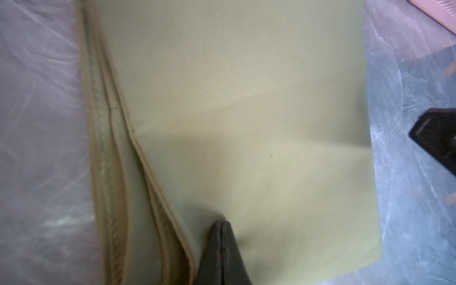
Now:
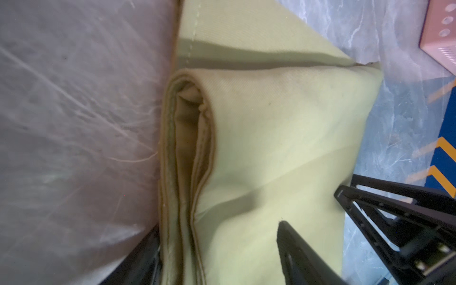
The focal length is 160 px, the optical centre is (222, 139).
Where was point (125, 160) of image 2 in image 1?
[35, 50]
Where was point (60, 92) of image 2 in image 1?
out of view
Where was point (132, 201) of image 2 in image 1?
[45, 105]
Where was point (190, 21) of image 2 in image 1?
out of view
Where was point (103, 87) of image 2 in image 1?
out of view
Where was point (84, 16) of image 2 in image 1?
out of view
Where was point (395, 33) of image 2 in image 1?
out of view
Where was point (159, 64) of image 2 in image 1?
out of view
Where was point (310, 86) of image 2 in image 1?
out of view
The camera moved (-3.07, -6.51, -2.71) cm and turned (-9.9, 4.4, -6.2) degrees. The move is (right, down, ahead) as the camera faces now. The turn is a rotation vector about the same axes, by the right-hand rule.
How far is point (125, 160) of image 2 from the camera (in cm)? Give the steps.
Match in image 1: (35, 50)
Lens distortion: small, but non-square pixels can throw off triangulation
Depth ≈ 8.1 cm
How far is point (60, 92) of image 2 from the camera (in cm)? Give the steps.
Match in image 1: out of view, so can't triangulate
Depth ≈ 6.5 cm
